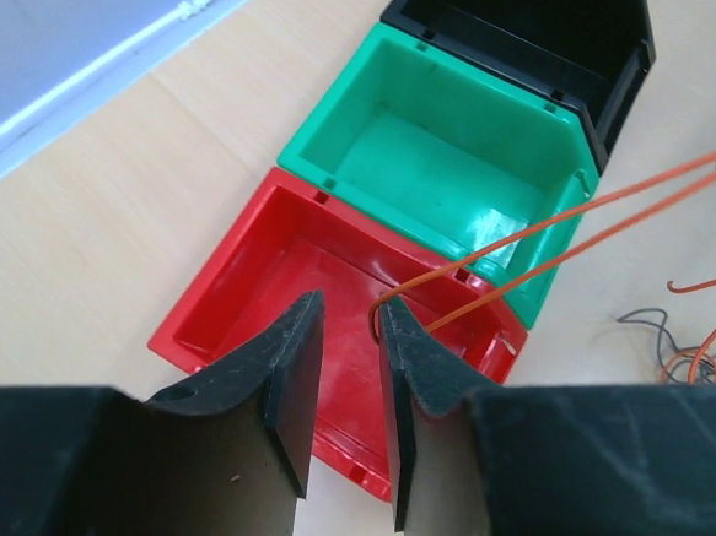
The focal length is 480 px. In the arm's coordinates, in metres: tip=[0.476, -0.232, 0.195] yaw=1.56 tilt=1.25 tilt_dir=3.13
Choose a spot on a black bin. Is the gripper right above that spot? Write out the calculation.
Black bin: at (550, 21)
Going straight down, the gripper lands at: (359, 367)
Gap right in the image ≈ 0.149 m
Gap up in the image ≈ 0.259 m
Image right, in the arm's axes = (cos(yaw), sin(yaw)) = (cos(1.56), sin(1.56)) = (0.011, 1.000)
Image up, in the arm's axes = (-sin(yaw), cos(yaw)) = (-1.000, 0.011)
Move = gap right × image right + gap up × image up = 0.149 × (0.011, 1.000) + 0.259 × (-1.000, 0.011) = (-0.257, 0.152) m
Goal = tip + move = (0.476, -0.232) + (-0.257, 0.152) = (0.219, -0.080) m
Length of the move = √((-0.257)² + 0.152²) = 0.299 m
Lined up (within 0.02 m)? 0.299 ≥ 0.02, so no
